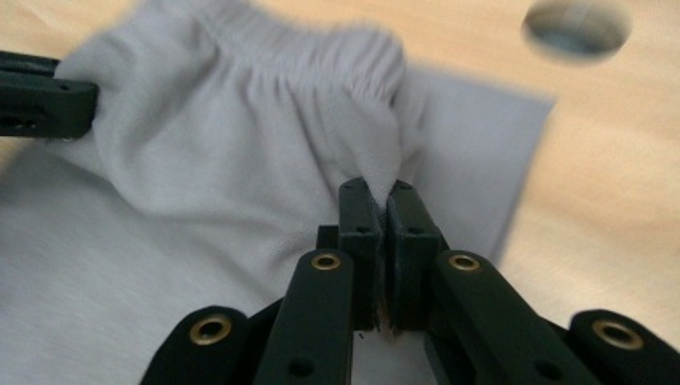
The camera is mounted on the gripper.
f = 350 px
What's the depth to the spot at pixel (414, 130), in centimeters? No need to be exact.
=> That's 14 cm.
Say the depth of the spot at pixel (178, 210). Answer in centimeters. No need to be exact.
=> That's 13 cm.
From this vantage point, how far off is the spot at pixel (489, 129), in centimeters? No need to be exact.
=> Looks like 15 cm.
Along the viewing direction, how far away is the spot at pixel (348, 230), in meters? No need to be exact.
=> 0.08 m, roughly.
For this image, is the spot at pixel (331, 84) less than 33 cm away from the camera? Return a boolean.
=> True
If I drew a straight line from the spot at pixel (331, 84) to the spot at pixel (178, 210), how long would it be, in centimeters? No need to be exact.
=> Estimated: 8 cm.
